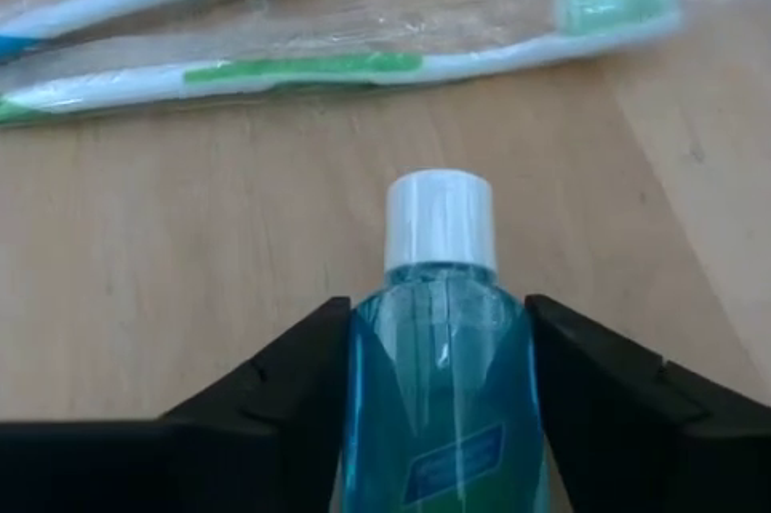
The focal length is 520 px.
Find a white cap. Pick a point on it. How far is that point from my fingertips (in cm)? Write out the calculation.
Where the fingertips would meet: at (437, 316), depth ≈ 10.9 cm
White cap: at (439, 218), depth ≈ 9.5 cm
Ahead = object depth − fingertip depth = 9.5 − 10.9 = -1.4 cm
Right of the fingertips ≈ -0.1 cm
Down from the fingertips ≈ -2.0 cm
Straight-line distance = √(ahead² + right² + down²) = √((-1.4)² + (-0.1)² + (-2.0)²) = 2.4 cm
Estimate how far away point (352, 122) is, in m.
0.13
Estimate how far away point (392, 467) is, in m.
0.08
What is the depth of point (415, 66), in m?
0.13
